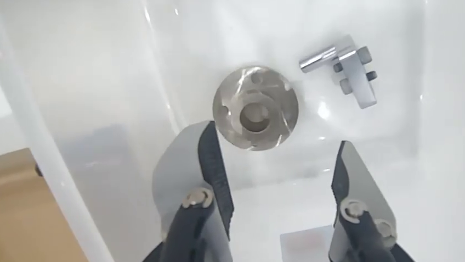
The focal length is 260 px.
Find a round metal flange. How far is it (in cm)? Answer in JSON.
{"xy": [255, 103], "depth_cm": 16.9}
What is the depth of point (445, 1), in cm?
16.0
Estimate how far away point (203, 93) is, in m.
0.175
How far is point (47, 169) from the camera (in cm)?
8.9
